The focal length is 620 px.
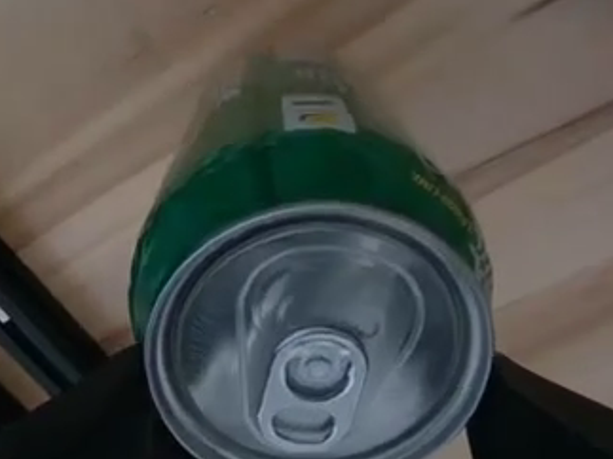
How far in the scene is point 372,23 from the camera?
196 millimetres

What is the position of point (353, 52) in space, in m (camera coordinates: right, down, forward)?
(0.014, -0.055, 0.199)

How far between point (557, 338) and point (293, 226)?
187mm

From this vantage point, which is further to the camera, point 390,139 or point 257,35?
point 257,35

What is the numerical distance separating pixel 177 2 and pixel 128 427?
15.2 centimetres

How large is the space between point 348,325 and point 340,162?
2.5 centimetres

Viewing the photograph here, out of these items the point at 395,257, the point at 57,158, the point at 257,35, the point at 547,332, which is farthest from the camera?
the point at 547,332

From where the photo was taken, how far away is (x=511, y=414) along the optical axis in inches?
3.53

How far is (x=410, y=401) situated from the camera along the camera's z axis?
0.10m

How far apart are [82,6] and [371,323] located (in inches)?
6.17

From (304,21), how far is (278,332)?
13.1cm

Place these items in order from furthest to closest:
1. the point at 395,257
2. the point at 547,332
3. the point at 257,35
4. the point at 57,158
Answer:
the point at 547,332 → the point at 57,158 → the point at 257,35 → the point at 395,257

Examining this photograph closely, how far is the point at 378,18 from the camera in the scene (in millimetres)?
195

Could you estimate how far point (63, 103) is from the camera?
0.21 meters

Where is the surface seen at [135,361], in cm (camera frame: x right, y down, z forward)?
(-2.7, 2.1, 9.3)

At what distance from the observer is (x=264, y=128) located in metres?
0.11

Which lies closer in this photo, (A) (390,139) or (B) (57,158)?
(A) (390,139)

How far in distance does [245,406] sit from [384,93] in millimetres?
134

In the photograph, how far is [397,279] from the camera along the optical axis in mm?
92

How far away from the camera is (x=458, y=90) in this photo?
0.20 m

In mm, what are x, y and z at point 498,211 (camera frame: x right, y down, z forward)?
(66, -6, 220)

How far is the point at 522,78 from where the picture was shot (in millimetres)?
201

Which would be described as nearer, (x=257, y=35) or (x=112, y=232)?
(x=257, y=35)
